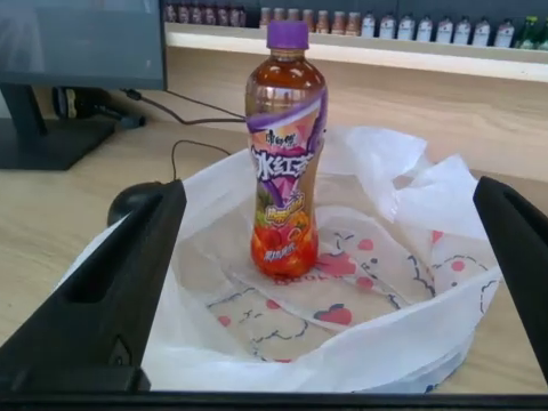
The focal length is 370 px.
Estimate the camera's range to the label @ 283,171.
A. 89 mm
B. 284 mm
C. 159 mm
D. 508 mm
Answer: B
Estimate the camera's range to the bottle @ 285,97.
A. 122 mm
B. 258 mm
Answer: B
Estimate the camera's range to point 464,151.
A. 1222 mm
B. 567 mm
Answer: B
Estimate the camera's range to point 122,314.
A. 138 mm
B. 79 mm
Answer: B
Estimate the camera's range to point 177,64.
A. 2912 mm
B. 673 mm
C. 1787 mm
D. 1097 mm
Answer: B
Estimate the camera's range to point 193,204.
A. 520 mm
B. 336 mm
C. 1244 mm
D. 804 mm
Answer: B
